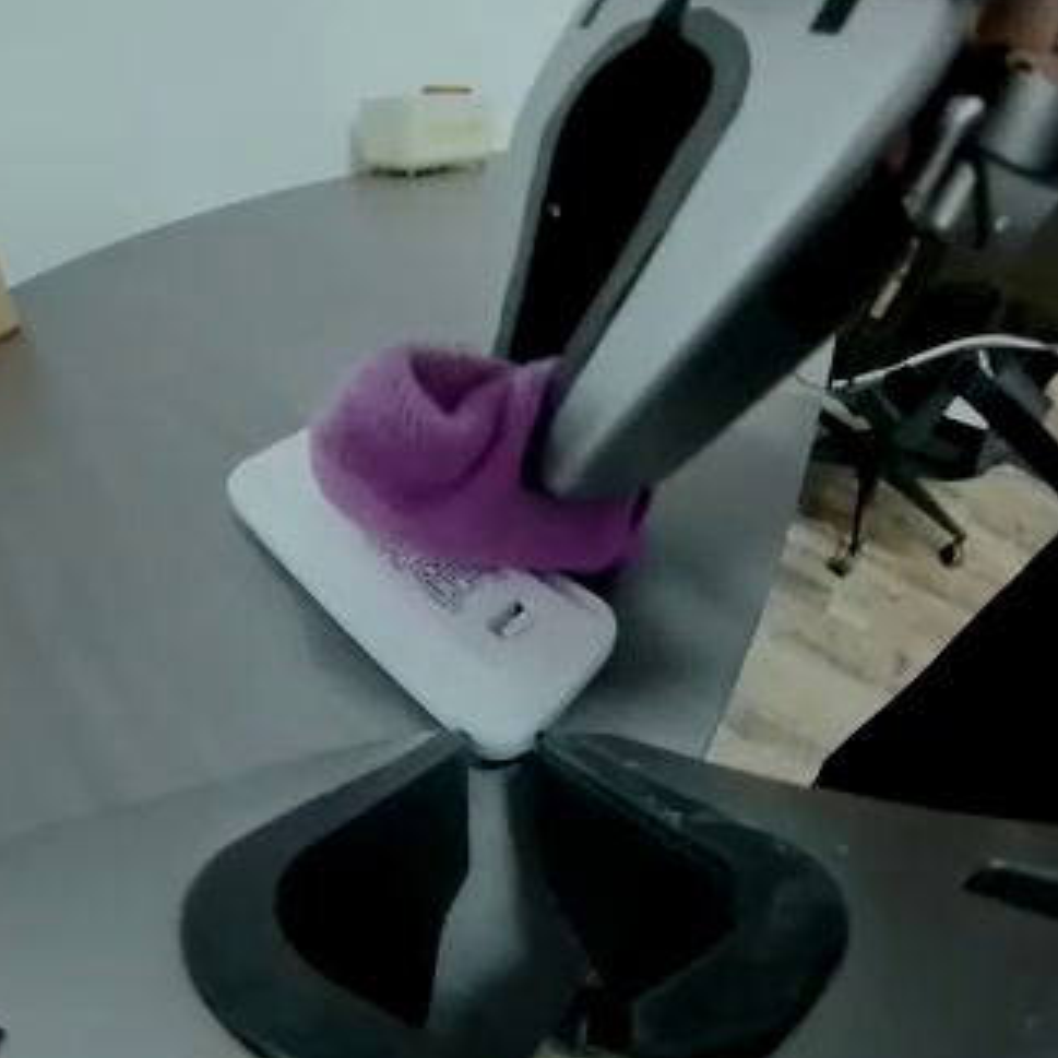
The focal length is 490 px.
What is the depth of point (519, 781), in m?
0.106
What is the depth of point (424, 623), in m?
0.117
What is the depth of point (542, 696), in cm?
11.3
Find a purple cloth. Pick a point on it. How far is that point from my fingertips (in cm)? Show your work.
Where the fingertips would meet: pixel (523, 720), depth ≈ 11.0 cm
Purple cloth: pixel (420, 450), depth ≈ 9.2 cm
Forward = object depth − fingertip depth = 9.2 − 11.0 = -1.8 cm
Right of the fingertips ≈ -2.1 cm
Down from the fingertips ≈ -6.2 cm
Total distance = √(forward² + right² + down²) = √((-1.8)² + (-2.1)² + (-6.2)²) = 6.8 cm
